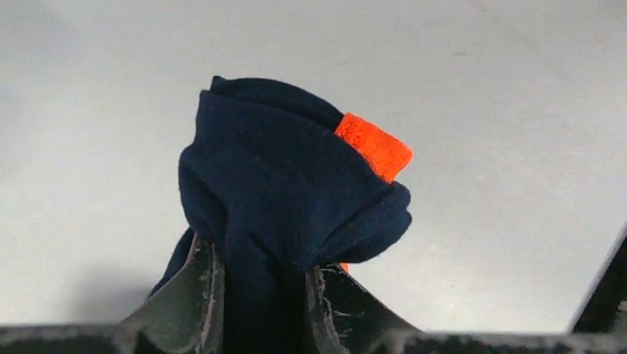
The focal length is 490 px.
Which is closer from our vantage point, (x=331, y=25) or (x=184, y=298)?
(x=184, y=298)

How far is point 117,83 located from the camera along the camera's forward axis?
0.799ft

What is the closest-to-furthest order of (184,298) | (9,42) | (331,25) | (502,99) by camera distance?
1. (184,298)
2. (9,42)
3. (331,25)
4. (502,99)

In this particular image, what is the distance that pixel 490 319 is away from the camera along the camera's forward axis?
0.342 meters

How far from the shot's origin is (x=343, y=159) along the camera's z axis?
0.121m

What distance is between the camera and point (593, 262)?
0.362m

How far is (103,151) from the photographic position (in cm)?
24.6

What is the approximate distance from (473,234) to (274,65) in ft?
0.557

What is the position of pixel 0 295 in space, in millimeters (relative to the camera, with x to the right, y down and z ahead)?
(-163, 62, 241)

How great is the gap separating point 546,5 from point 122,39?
257 mm

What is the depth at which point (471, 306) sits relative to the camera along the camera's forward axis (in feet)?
1.101

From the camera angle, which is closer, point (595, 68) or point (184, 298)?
point (184, 298)

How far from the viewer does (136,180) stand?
0.254m

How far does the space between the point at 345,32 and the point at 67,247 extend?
192 mm

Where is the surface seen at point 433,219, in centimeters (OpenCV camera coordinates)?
(7.5, 2.7, 31.5)

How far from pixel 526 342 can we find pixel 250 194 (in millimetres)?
88

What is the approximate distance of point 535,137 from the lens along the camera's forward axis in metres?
0.329

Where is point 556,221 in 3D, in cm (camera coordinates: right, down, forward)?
(16.5, 3.1, 34.6)

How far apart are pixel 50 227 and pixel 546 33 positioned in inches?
12.43

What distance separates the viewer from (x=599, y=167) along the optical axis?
34.9cm

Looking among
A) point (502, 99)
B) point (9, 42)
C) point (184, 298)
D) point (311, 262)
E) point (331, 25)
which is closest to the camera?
point (184, 298)

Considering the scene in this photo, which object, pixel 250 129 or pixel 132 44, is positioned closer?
pixel 250 129

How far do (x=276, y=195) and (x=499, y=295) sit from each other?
272 mm
